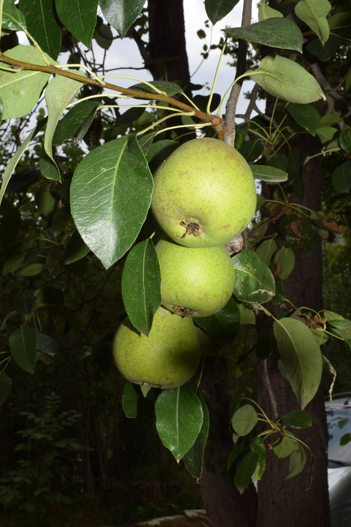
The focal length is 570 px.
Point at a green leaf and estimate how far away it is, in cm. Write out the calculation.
Position in the image: (111, 197)
Edge pixels: (105, 266), (122, 136)
Apparent size = √((122 - 105)² + (266 - 136)²) = 131 px
Physical size ≈ 7.8 cm
Distance from the camera = focal length × physical size / apparent size = 570 × 7.8 / 131 = 33.9 cm
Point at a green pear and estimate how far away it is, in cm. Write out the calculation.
Position in the image: (203, 193)
Edge pixels: (188, 246), (220, 141)
Apparent size = √((220 - 188)² + (246 - 141)²) = 110 px
Physical size ≈ 7.1 cm
Distance from the camera = focal length × physical size / apparent size = 570 × 7.1 / 110 = 36.8 cm
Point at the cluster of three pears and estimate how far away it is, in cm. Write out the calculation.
Position in the image: (189, 257)
Edge pixels: (153, 384), (221, 141)
Apparent size = √((221 - 153)² + (384 - 141)²) = 252 px
Physical size ≈ 17.6 cm
Distance from the camera = focal length × physical size / apparent size = 570 × 17.6 / 252 = 39.8 cm
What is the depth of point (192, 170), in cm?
36.1
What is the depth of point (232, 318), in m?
0.46
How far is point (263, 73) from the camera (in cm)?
42.2
